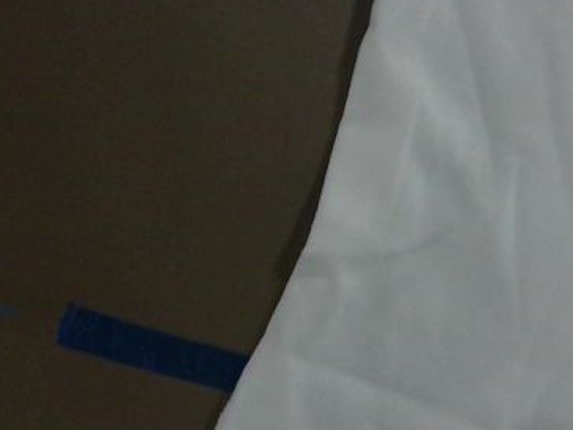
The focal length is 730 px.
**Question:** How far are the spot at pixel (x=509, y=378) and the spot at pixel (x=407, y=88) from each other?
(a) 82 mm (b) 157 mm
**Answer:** (a)

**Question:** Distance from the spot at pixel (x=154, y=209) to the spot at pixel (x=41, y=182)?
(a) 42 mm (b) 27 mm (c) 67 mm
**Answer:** (b)

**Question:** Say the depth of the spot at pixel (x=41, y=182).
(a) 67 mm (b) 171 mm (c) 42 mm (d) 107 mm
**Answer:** (b)

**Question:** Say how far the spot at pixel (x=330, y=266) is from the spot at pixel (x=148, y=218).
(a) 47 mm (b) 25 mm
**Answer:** (a)

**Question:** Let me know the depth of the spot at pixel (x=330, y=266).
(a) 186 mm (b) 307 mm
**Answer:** (a)

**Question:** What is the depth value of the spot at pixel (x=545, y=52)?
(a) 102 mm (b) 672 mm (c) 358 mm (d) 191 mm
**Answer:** (d)

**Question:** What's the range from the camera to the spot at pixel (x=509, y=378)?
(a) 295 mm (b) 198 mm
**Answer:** (b)

